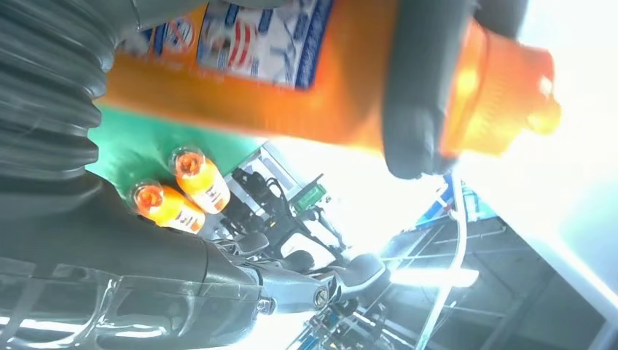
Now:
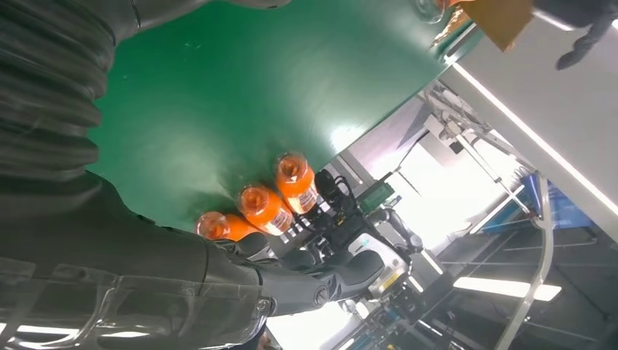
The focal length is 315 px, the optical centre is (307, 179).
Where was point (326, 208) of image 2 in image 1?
[260, 211]
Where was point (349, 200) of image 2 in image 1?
[280, 202]
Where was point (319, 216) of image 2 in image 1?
[250, 219]
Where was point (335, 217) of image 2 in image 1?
[268, 220]
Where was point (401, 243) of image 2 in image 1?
[333, 242]
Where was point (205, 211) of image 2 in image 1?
hidden
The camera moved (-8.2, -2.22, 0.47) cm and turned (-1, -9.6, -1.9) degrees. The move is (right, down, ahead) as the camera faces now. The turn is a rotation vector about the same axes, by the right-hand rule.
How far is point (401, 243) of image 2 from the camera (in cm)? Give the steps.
Match in image 1: (333, 242)
Lens distortion: small
With the camera's turn undone = (333, 242) rotated by (1, 9.6, 1.9) degrees = (385, 240)
Shift in x = 385 - 401 = -16 px
Pixels from centre = 385 - 307 = 78 px
Depth = (focal length · move right - pixels from centre · move ahead) / shift = (315 · (-8.2) - 78 · 0.47) / (-16) = (-2583 - 36.66) / (-16) = -2619.66 / (-16) = 163.7 cm
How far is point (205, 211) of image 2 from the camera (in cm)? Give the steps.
Match in image 1: hidden, so can't triangulate
Depth by eye ≈ 54.9 cm
